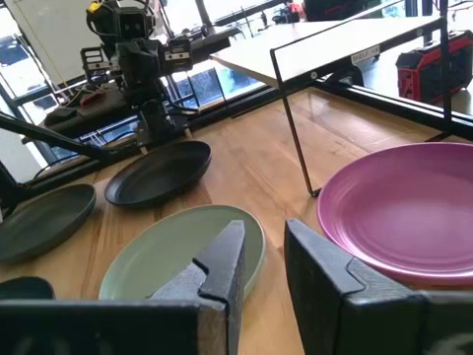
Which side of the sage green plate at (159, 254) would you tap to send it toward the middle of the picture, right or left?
left
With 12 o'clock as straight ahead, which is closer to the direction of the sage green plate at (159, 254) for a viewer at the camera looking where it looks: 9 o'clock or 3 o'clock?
9 o'clock
